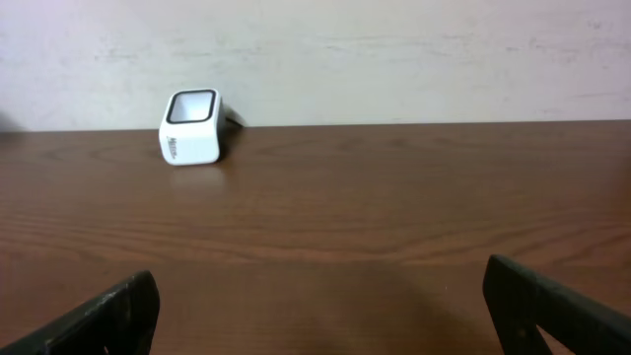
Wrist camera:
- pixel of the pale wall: column 394, row 49
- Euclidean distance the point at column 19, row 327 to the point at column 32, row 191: 10.5 inches
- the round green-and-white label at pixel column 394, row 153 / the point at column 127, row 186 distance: No round green-and-white label in this image
